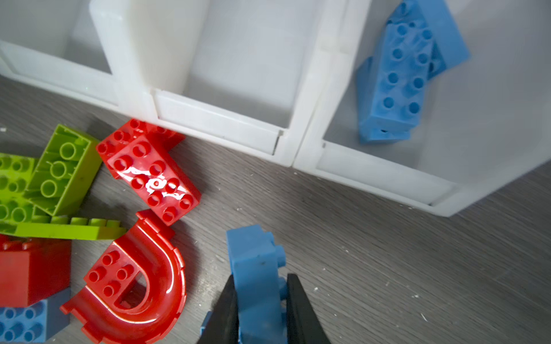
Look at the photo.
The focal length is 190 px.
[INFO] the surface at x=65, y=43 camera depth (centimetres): 18.0
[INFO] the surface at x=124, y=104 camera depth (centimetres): 13.9
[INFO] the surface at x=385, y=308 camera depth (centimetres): 16.7
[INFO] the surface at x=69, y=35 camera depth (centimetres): 18.0
